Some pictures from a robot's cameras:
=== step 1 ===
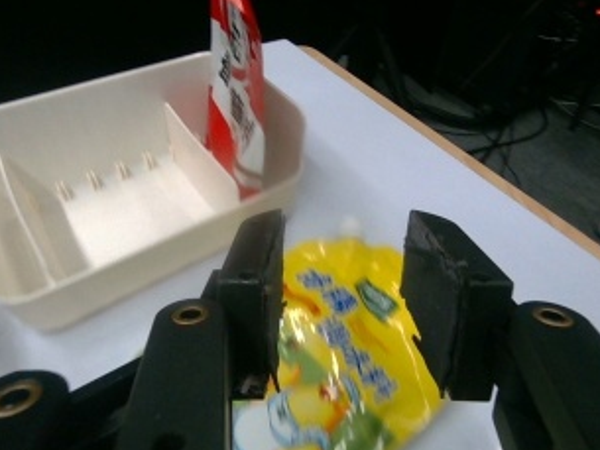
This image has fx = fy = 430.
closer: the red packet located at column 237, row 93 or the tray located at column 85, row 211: The red packet.
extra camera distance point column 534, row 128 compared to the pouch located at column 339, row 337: 132.6cm.
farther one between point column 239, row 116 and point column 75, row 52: Point column 75, row 52.
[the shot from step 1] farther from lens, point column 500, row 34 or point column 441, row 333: Point column 500, row 34.
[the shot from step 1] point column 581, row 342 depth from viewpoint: 6.1cm.
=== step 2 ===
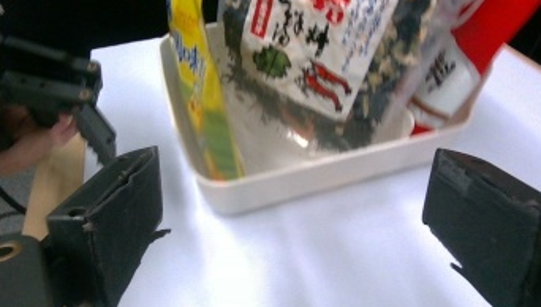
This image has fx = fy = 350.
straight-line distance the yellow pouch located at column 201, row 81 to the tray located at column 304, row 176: 9.9cm.
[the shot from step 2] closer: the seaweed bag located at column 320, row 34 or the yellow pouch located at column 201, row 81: The yellow pouch.
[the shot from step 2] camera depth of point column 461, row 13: 20.8cm.
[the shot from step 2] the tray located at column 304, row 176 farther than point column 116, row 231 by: 17.6cm.
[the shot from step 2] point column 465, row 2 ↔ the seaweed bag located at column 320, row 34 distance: 8.6cm.
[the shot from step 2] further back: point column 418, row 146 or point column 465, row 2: Point column 418, row 146.
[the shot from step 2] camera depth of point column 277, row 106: 28.4cm.
